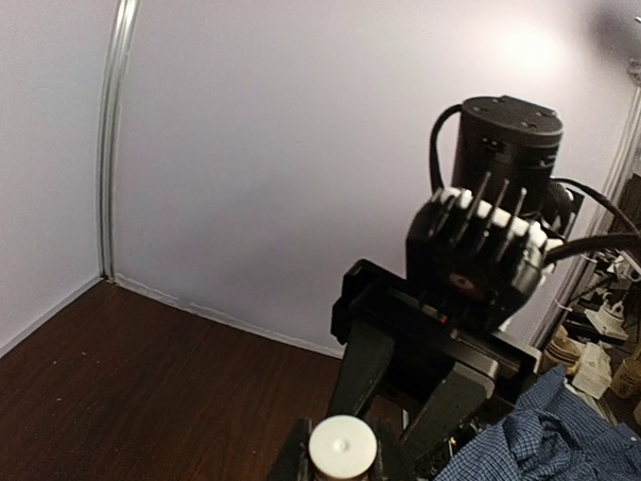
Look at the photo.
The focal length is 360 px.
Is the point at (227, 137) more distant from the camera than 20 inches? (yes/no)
Yes.
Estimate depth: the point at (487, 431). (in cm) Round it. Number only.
50
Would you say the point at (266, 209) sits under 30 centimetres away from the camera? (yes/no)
No.
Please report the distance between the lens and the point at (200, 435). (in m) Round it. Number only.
0.45
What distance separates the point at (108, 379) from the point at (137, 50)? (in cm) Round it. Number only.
63
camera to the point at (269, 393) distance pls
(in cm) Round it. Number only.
57
